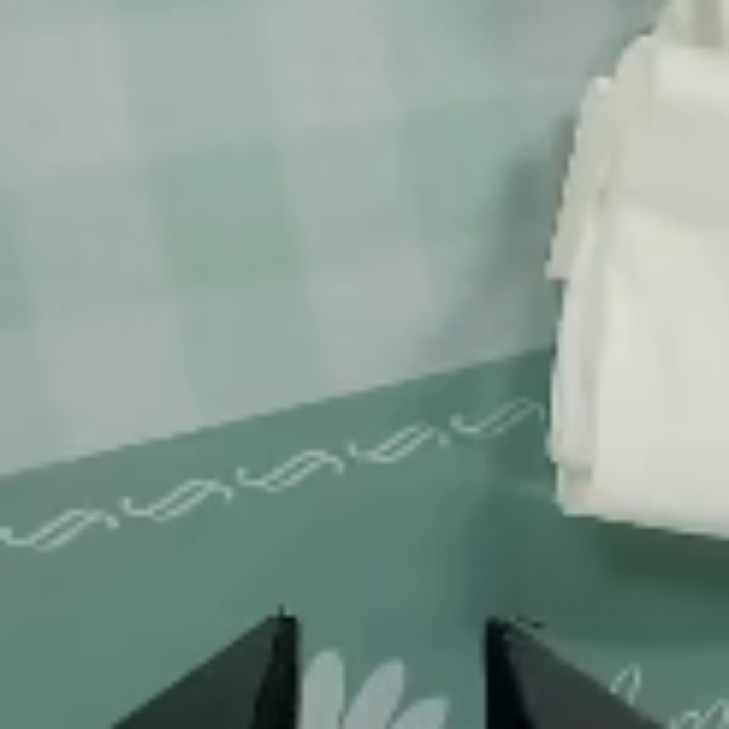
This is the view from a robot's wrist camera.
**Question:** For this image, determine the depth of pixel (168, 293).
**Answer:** 41 cm

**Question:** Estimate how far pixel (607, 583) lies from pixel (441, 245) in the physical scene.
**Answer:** 12 cm

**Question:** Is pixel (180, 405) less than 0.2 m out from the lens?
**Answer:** no

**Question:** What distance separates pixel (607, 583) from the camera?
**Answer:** 46 cm

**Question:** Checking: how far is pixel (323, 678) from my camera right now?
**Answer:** 43 cm

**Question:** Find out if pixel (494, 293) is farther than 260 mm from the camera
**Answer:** yes

